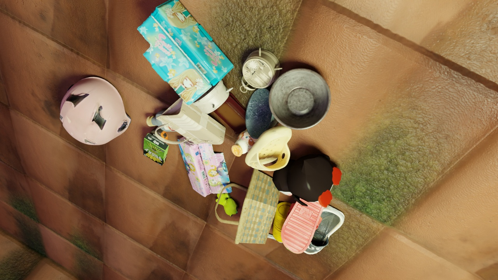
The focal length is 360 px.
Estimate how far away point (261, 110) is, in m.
0.92
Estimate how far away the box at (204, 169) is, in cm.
121.5
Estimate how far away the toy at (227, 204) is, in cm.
129.6
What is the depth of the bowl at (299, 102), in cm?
87.0
